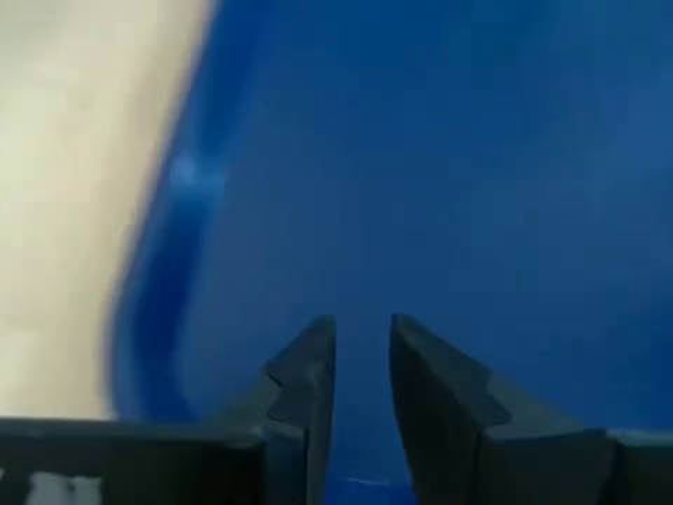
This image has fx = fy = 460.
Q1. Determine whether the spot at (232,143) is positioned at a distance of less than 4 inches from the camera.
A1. Nope.

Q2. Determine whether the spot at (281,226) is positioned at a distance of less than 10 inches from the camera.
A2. Yep.

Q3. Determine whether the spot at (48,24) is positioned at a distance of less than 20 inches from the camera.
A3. Yep.

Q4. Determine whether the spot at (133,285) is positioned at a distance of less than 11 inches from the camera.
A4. Yep.

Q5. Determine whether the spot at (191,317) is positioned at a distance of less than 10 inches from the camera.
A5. Yep.

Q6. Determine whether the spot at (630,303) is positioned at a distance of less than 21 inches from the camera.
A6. Yep.

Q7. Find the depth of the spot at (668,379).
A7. 8.1 inches.

